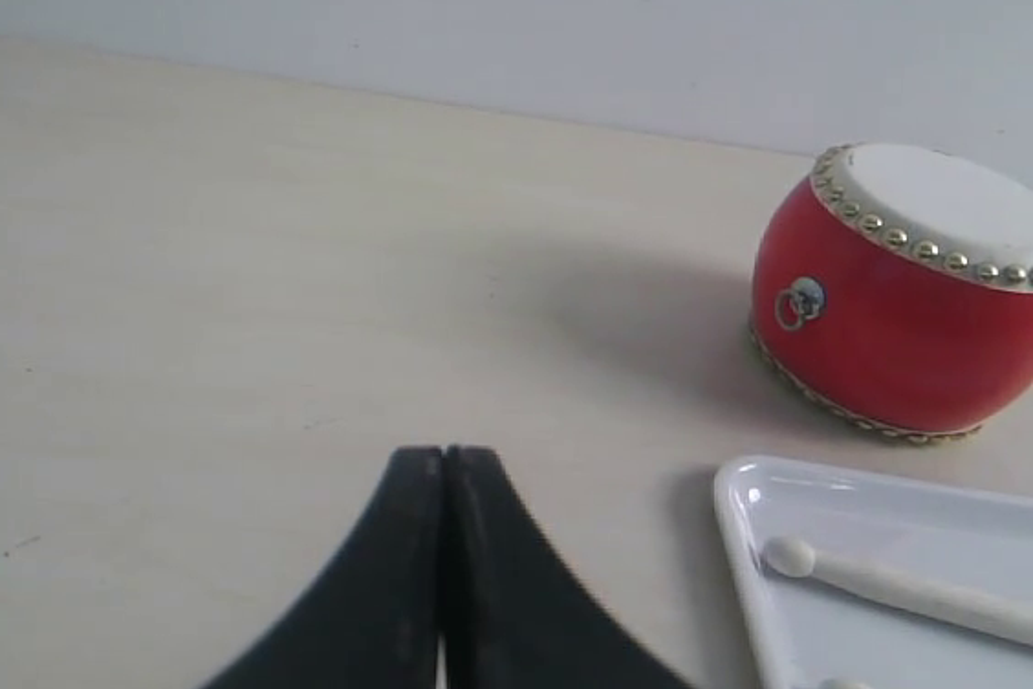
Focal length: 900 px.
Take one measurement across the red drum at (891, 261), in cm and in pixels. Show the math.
Real size ≈ 14.7 cm
Edges: (891, 145), (891, 435)
Size in the image = 435 − 145 = 290 px
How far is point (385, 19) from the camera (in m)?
0.68
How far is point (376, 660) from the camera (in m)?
0.07
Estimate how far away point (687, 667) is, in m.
0.32
